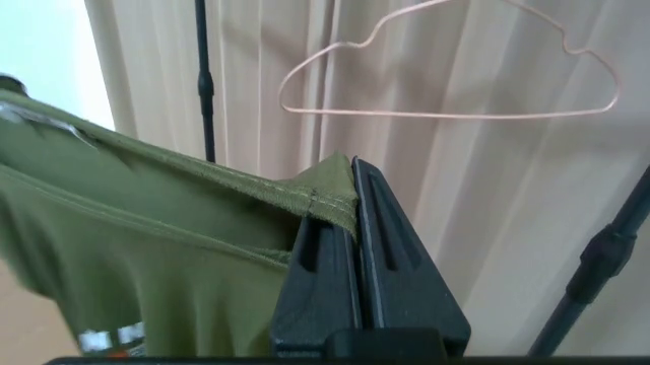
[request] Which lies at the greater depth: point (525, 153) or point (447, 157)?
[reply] Point (447, 157).
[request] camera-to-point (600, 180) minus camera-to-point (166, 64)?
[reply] -437 mm.
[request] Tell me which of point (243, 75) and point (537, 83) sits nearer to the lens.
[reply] Point (537, 83).
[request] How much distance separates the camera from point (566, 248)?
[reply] 657 mm.
